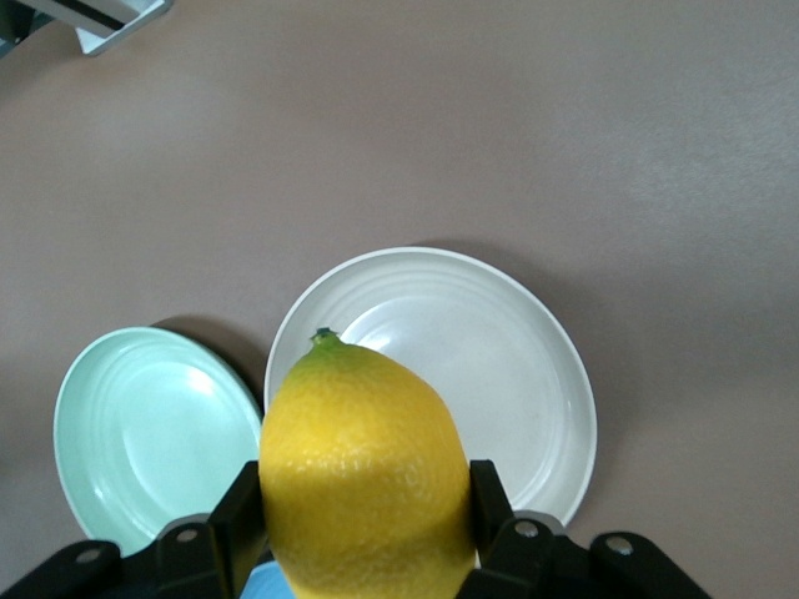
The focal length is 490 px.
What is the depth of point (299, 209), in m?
0.319
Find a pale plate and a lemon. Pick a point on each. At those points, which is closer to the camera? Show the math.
Pale plate: at (440, 311), depth ≈ 28.5 cm
Lemon: at (365, 468), depth ≈ 12.3 cm
Comparison: 12.3 < 28.5
Closer: lemon
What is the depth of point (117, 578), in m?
0.102
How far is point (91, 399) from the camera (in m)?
0.375
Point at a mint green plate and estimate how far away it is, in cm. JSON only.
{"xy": [156, 427], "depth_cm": 37.0}
